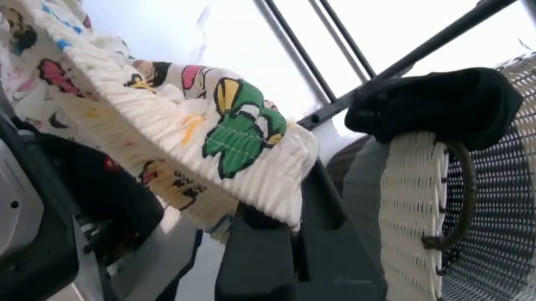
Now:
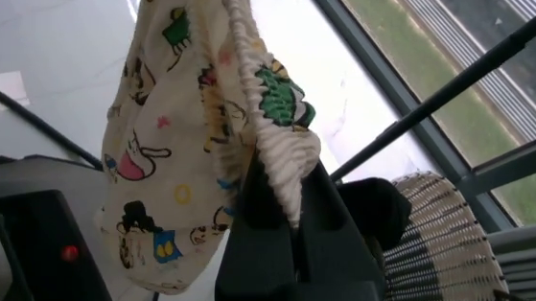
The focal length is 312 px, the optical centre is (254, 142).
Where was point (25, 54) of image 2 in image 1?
out of view
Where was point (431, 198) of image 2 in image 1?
out of view
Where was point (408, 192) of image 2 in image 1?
[513, 76]
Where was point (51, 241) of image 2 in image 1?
[93, 152]
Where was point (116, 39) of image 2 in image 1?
out of view
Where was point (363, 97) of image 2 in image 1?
out of view
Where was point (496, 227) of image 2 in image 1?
out of view
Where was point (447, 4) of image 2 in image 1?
out of view
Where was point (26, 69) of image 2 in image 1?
out of view
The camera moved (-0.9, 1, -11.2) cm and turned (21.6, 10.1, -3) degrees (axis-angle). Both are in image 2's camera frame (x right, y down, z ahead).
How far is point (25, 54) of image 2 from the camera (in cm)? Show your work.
Same point in image 1: out of view, so can't triangulate
Depth by eye ≈ 95.5 cm
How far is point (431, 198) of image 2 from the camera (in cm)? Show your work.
Same point in image 1: out of view, so can't triangulate
Depth by eye ≈ 70.8 cm
